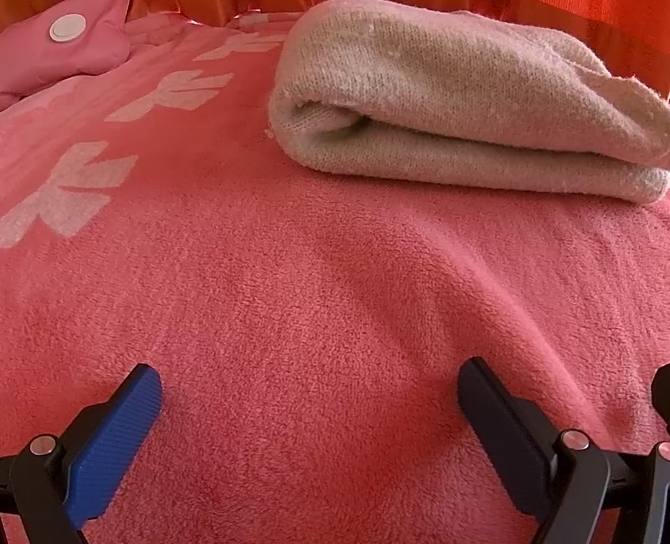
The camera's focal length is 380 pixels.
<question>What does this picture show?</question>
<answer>A folded beige knitted item rests on a pink fleece blanket, with gripper fingers visible at the bottom.</answer>
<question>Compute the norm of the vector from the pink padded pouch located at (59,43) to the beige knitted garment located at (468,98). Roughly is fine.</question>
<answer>463 mm.</answer>
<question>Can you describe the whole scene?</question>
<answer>A soft pink blanket with pale bow-like shapes covers most of the view, and a folded beige knit item lies on it at the upper right. A pink item with a round white button is in the upper left corner, and orange fabric hangs along the back. Dark gripper fingers reach in from the bottom, holding nothing.</answer>
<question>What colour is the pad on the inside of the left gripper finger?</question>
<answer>Blue</answer>
